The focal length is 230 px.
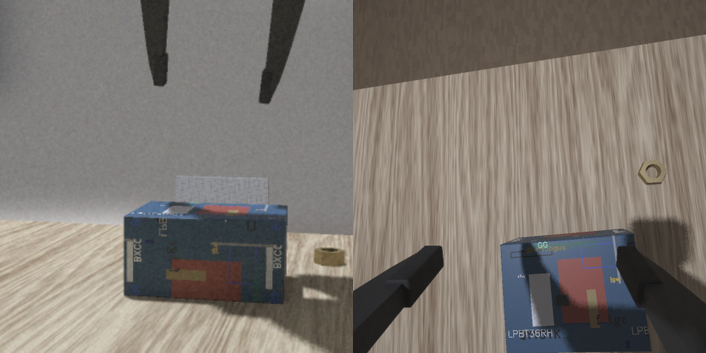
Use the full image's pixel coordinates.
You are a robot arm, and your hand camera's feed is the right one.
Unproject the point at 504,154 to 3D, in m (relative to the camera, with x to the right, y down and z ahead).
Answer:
(-0.033, -0.030, 0.312)

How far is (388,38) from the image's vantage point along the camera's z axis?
157.5 cm

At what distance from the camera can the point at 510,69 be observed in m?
0.33

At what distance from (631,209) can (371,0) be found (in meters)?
2.21

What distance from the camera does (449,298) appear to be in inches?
11.86

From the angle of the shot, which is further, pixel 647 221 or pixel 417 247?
pixel 417 247

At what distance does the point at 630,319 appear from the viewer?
0.19 meters

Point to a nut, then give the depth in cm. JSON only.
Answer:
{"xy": [657, 167], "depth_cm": 25.5}

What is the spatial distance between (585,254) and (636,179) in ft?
0.39

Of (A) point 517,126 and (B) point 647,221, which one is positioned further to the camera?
(A) point 517,126

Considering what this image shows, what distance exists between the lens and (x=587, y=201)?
0.28 m

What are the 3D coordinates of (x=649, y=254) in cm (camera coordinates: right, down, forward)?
(13.7, 8.9, 25.0)

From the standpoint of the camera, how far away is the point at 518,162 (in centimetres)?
30.5

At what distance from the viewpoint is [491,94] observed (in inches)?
13.02

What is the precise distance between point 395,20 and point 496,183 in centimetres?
183.6

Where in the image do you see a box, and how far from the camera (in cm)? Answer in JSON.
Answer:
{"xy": [570, 295], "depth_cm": 20.5}

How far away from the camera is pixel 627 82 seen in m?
0.28

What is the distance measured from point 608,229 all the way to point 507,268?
0.407 ft
